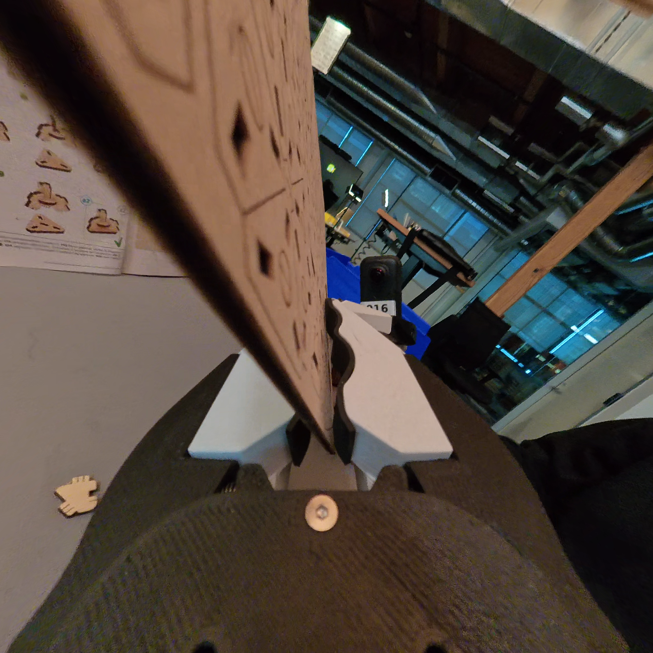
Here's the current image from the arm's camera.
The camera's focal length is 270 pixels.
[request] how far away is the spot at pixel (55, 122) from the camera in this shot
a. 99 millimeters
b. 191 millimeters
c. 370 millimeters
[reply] b
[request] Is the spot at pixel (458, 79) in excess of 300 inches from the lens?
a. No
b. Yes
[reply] a
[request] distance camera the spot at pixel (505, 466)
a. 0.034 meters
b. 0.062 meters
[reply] b
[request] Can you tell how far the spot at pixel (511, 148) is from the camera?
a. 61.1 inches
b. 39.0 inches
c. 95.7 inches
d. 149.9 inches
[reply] d
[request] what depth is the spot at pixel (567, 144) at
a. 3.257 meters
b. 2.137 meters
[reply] a
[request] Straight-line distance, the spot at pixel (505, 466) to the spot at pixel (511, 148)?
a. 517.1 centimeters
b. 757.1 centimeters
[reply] a
